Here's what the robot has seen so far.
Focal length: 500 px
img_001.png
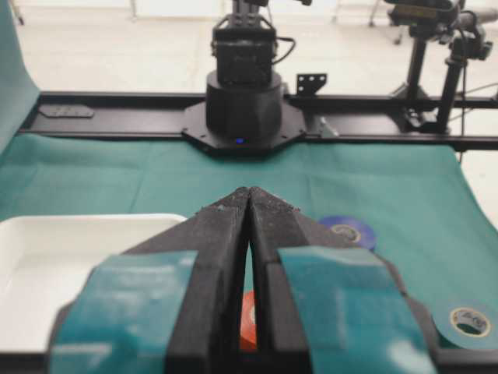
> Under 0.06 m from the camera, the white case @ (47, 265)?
No
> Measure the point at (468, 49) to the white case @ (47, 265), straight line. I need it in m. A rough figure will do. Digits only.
0.81
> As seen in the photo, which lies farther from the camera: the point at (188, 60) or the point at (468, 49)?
point at (188, 60)
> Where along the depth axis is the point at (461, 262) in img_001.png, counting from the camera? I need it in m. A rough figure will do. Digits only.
0.10
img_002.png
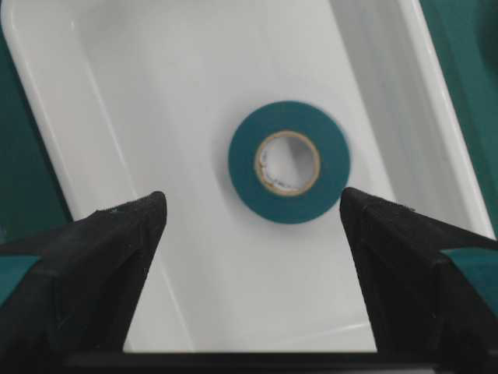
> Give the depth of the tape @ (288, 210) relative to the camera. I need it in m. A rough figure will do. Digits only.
0.28
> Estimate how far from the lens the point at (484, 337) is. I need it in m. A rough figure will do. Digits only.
0.09
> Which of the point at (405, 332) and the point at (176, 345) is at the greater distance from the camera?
point at (176, 345)
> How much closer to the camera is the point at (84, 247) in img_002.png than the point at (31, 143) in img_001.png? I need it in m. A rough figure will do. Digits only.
0.69
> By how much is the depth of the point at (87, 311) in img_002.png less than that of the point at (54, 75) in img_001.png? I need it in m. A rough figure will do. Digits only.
3.21
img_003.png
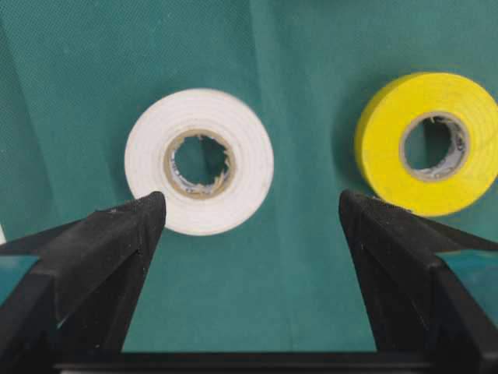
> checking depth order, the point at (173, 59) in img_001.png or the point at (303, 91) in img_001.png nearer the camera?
point at (303, 91) in img_001.png
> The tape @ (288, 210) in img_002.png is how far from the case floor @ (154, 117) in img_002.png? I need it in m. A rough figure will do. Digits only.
0.11
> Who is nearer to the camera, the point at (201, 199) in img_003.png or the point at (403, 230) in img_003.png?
point at (403, 230) in img_003.png
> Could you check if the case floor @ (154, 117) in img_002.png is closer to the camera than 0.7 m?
Yes
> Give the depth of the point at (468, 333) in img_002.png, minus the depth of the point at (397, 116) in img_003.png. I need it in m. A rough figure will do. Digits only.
-0.16
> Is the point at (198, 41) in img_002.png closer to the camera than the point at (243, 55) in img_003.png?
No
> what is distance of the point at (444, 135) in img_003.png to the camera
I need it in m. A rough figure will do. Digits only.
0.27
